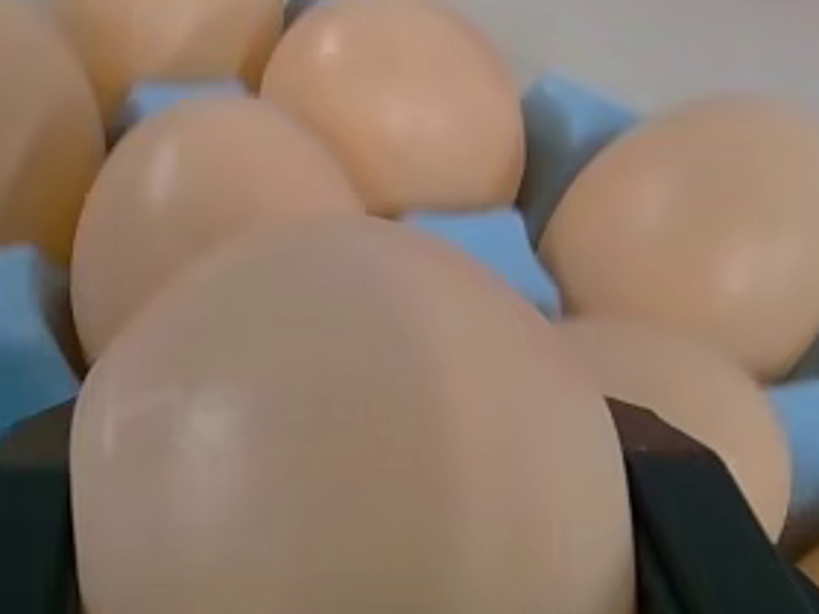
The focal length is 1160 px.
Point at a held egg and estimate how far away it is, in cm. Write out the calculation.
Pixel: (346, 568)
Opposite edges: (82, 601), (634, 560)
Apparent size = √((634 − 82)² + (601 − 560)²) = 554 px
Real size ≈ 3.2 cm
Depth = focal length × real size ÷ apparent size = 1160 × 3.2 ÷ 554 = 6.7 cm
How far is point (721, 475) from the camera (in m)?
0.07
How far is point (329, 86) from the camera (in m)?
0.18
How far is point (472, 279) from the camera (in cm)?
7.5
